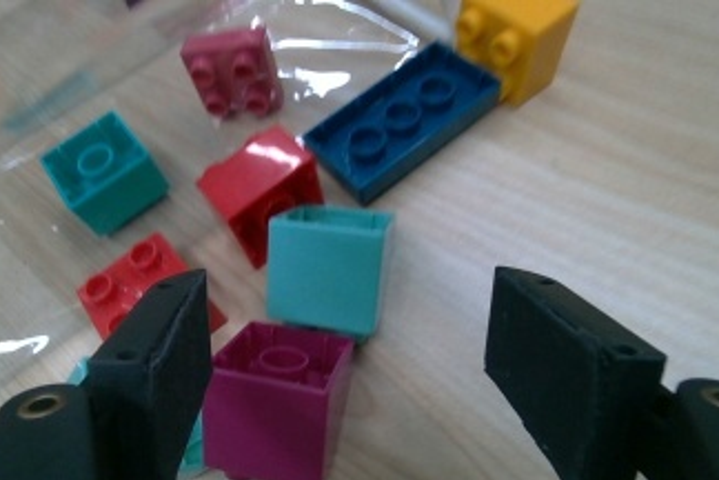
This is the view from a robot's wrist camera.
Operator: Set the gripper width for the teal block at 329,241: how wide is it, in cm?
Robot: 3.1 centimetres wide.
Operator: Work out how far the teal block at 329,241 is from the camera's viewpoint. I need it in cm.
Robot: 12.8 centimetres or so.
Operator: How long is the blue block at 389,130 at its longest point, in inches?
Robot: Probably 2.5 inches.
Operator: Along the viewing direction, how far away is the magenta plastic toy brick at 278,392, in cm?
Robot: The camera is 11.3 centimetres from the magenta plastic toy brick at 278,392.
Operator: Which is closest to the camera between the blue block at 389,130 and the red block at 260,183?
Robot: The red block is in front.
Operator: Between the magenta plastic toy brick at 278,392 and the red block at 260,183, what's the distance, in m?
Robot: Around 0.059 metres.
